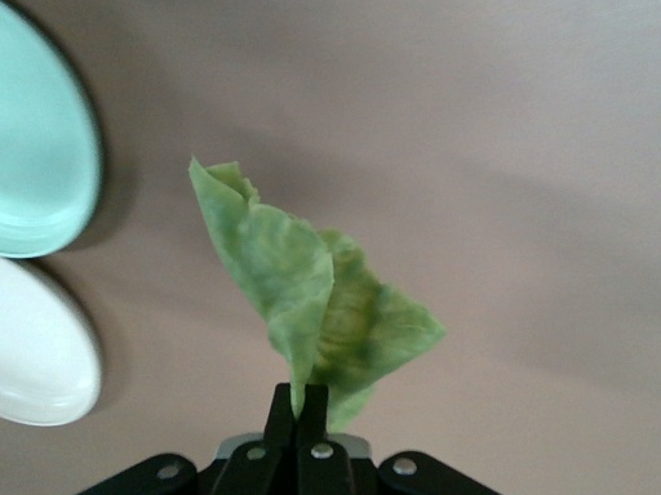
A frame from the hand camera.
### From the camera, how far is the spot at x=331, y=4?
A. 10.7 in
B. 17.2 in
A. 10.7 in

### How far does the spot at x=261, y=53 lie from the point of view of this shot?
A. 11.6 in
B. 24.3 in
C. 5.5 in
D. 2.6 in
A. 11.6 in

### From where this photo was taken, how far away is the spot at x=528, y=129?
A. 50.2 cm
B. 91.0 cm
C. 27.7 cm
C. 27.7 cm

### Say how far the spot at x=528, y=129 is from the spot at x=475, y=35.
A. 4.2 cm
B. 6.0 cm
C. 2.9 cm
B. 6.0 cm

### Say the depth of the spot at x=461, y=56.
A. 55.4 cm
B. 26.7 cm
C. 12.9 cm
B. 26.7 cm

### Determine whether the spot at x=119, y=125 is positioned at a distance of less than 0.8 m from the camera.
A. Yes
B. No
A. Yes

